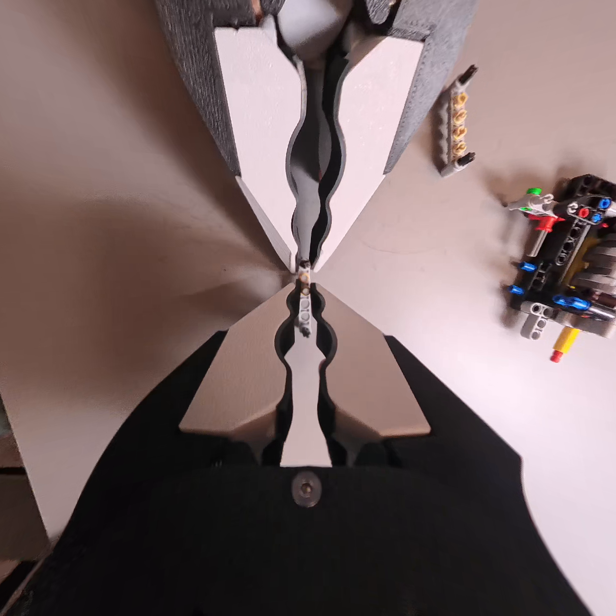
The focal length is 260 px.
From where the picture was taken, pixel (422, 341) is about 180 millimeters away.
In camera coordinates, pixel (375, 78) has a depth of 86 millimeters.
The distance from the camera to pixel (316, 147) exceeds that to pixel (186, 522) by 110 millimeters.
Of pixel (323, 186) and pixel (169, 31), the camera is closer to pixel (169, 31).
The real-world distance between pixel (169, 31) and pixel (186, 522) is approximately 119 millimeters.
